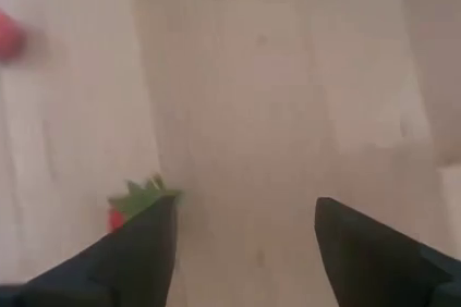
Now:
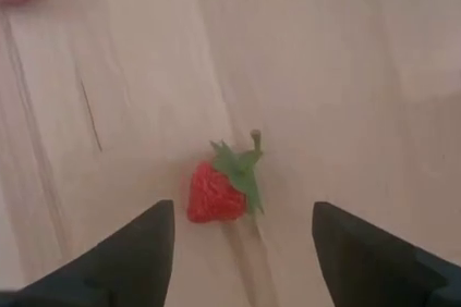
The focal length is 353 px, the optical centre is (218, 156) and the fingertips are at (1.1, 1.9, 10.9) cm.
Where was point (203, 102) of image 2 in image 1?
[138, 148]
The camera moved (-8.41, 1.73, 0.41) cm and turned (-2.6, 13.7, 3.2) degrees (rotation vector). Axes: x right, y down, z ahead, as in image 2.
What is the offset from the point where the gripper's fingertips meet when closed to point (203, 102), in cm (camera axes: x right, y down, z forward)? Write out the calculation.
Same point in image 1: (138, 148)
Lens distortion: small
With the camera's turn undone = (138, 148) rotated by (2.6, -13.7, -3.2) degrees = (41, 138)
Parallax in x = 41 - 203 = -162 px
Pixels from centre = 41 - 218 = -177 px
Depth = (focal length * move right - pixels from centre * move ahead) / parallax = (353 * (-8.41) - (-177) * 0.41) / (-162) = (-2968.73 - (-72.57)) / (-162) = -2896.16 / (-162) = 17.9 cm
Right of the camera = (x - centre x) * depth / focal length = (203 - 218) * 17.9 / 353 = -0.8 cm
Down from the camera = (y - centre y) * depth / focal length = (102 - 156) * 17.9 / 353 = -2.7 cm
Offset = (right, down, depth) - fingertips = (-0.8, -2.7, 17.9) - (1.1, 1.9, 10.9) = (-1.9, -4.6, 7.0) cm
Would closing now pinch that exact spot? no
